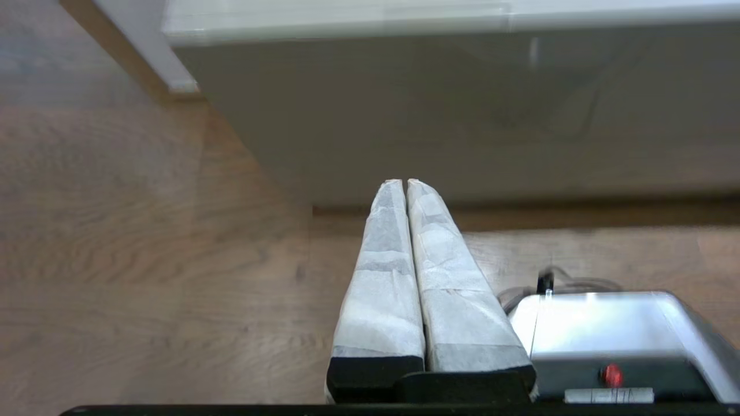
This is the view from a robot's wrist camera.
### Need depth of the spot at (54, 26) from the camera.
[1] 58.7cm [2] 13.6cm [3] 28.2cm [4] 122.0cm
[4] 122.0cm

### Need depth of the spot at (631, 314) from the camera.
[1] 60.9cm [2] 31.9cm
[1] 60.9cm

### Need depth of the spot at (261, 195) from the camera.
[1] 98.4cm [2] 54.3cm
[1] 98.4cm

### Need depth of the spot at (171, 57) from the camera.
[1] 51.0cm [2] 93.3cm
[2] 93.3cm

